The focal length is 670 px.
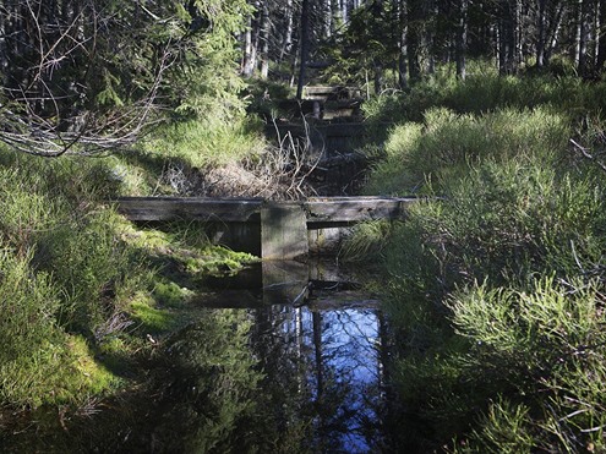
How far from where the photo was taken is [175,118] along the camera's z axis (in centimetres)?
1344

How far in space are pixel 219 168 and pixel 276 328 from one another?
7.19 m

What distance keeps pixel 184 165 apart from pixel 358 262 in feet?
16.2

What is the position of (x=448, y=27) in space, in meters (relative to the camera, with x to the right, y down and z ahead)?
(4.19, -5.74, 19.19)

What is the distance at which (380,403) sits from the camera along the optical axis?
4.61 m

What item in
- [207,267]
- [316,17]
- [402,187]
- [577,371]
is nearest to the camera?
[577,371]

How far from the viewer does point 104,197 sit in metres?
8.72

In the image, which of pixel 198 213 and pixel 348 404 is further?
pixel 198 213

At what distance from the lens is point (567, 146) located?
26.5 ft

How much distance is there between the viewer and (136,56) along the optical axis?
787cm

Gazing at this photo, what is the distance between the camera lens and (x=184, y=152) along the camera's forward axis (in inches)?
516

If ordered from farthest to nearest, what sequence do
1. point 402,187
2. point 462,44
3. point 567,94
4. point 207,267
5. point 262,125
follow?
point 462,44, point 262,125, point 567,94, point 402,187, point 207,267

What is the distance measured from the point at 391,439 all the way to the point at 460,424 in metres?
0.50

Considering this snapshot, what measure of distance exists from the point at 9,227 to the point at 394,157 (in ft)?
24.5

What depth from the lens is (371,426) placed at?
14.1ft

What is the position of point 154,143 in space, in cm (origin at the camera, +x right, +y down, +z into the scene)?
(-282, -158, 1285)

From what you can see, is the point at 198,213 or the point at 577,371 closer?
the point at 577,371

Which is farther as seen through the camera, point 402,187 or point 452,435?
point 402,187

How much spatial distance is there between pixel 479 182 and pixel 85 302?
10.6ft

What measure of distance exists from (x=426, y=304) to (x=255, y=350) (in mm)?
1693

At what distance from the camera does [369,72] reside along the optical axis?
1037 inches

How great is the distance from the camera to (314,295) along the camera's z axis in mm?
7667

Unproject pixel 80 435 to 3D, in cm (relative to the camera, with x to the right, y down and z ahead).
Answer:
(-136, 127, 413)
